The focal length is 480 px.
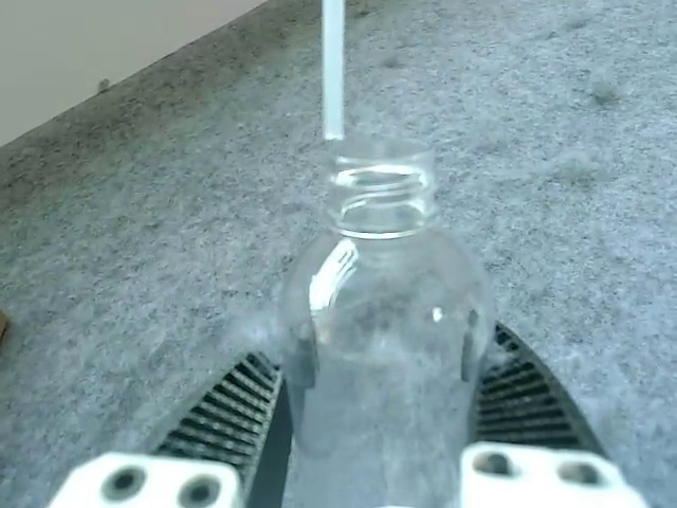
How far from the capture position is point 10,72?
38.3 cm

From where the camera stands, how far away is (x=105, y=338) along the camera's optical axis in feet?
0.812

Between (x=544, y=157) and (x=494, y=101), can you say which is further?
(x=494, y=101)

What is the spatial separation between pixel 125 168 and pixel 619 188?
321 mm

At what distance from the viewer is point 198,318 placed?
0.247 meters

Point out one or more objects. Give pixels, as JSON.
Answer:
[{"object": "clear bottle", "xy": [386, 350]}]

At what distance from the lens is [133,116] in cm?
39.6

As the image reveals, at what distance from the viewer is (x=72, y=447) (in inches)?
8.26

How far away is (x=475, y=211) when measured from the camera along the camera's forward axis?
26.6 centimetres

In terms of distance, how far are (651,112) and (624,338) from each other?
0.173m

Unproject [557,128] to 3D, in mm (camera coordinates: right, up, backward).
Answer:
(139, 78, -302)

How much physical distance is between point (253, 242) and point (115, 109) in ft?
0.737

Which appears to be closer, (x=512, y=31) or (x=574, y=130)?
(x=574, y=130)

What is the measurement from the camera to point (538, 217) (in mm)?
256

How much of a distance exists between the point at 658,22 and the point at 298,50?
291 mm

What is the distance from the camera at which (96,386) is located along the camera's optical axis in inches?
9.00

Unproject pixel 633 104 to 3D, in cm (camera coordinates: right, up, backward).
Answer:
(19.0, 9.6, -30.7)

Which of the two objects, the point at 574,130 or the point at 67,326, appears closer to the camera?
the point at 67,326
